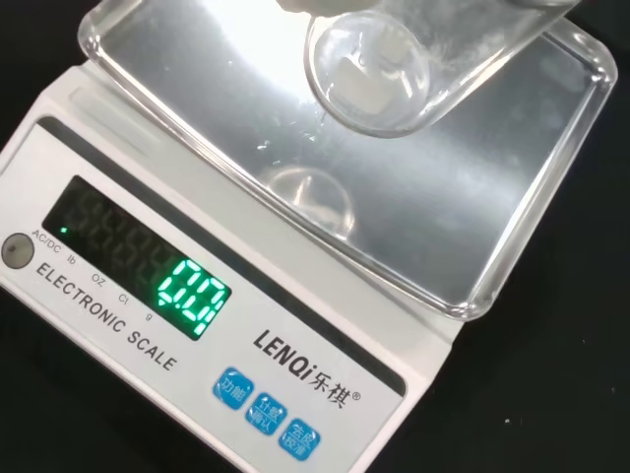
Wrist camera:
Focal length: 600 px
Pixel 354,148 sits 24.1cm from the camera.
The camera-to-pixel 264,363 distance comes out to 23.3cm.
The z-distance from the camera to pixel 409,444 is 27.3cm.
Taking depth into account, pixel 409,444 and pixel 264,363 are 8.7cm apart.
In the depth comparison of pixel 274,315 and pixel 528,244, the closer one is pixel 274,315.
